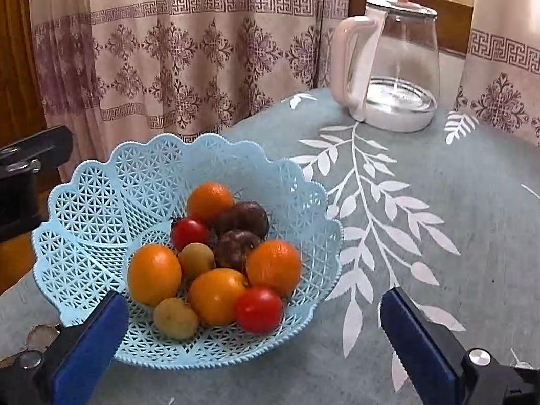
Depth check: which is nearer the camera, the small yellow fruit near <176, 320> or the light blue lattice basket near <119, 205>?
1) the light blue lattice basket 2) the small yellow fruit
2)
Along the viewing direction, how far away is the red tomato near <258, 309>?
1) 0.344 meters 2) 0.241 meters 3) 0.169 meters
3)
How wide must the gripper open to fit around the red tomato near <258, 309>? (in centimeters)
2.7 centimeters
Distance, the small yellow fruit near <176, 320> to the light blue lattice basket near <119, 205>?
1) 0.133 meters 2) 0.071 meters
1)
